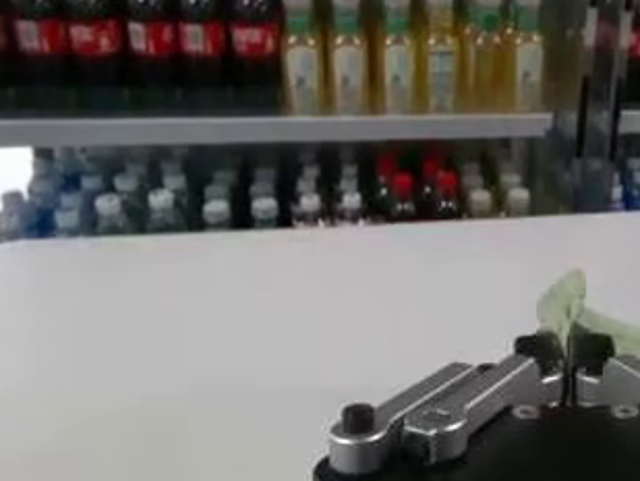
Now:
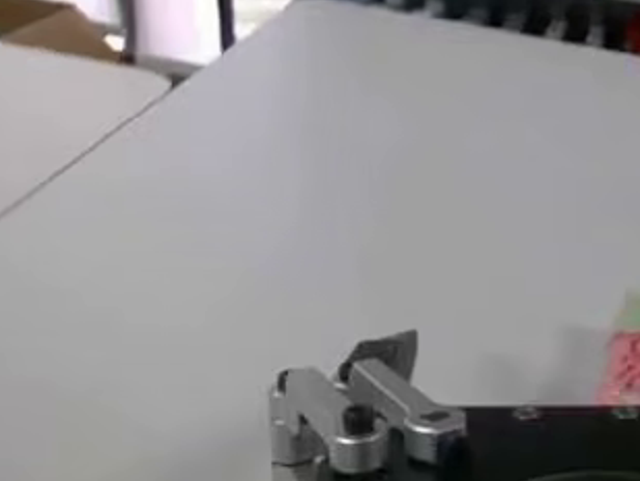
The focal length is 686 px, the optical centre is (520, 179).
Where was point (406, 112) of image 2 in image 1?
[123, 364]
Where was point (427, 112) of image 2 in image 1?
[147, 357]
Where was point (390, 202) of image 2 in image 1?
out of view
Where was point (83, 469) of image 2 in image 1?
out of view
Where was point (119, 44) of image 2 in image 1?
out of view
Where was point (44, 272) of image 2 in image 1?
out of view
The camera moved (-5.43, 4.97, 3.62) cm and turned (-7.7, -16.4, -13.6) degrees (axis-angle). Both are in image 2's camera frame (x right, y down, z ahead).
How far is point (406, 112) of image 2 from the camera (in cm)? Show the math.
Same point in image 1: (123, 364)
Lens distortion: small
Corrected for the turn = (123, 364) rotated by (7.7, 16.4, 13.6) degrees = (339, 190)
Shift in y = 190 - 112 = 78 px
Pixels from centre = 190 - 179 = 11 px
Depth = (focal length * move down - pixels from centre * move ahead) / shift = (686 * 4.97 - 11 * 3.62) / 78 = (3409.42 - 39.82) / 78 = 3369.6 / 78 = 43.2 cm
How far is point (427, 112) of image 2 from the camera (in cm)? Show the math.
Same point in image 1: (147, 357)
Lens distortion: small
Corrected for the turn = (147, 357) rotated by (7.7, 16.4, 13.6) degrees = (359, 189)
Shift in y = 189 - 112 = 77 px
Pixels from centre = 189 - 179 = 10 px
Depth = (focal length * move down - pixels from centre * move ahead) / shift = (686 * 4.97 - 10 * 3.62) / 77 = (3409.42 - 36.2) / 77 = 3373.22 / 77 = 43.8 cm
